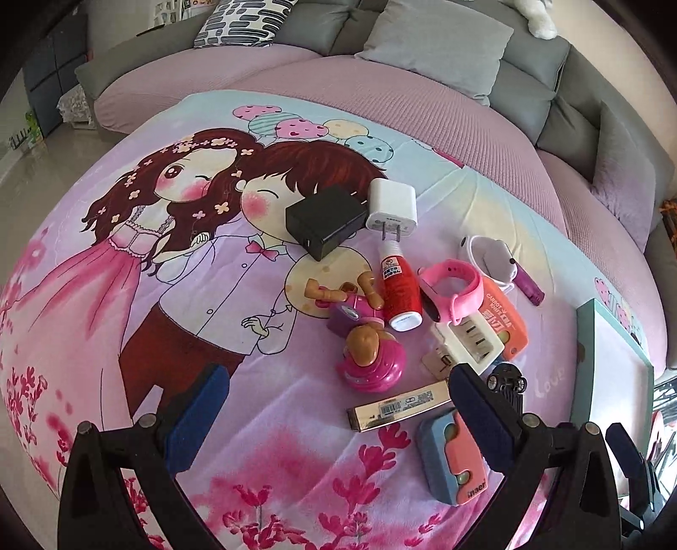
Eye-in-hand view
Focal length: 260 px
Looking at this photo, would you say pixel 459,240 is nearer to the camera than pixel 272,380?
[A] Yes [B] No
B
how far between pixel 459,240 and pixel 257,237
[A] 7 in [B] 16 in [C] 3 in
A
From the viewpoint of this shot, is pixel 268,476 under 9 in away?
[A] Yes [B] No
A
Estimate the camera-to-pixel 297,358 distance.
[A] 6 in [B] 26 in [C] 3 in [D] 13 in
A
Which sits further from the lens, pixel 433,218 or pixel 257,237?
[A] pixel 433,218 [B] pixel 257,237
A
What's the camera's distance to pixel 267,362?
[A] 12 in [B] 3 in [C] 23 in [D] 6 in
D
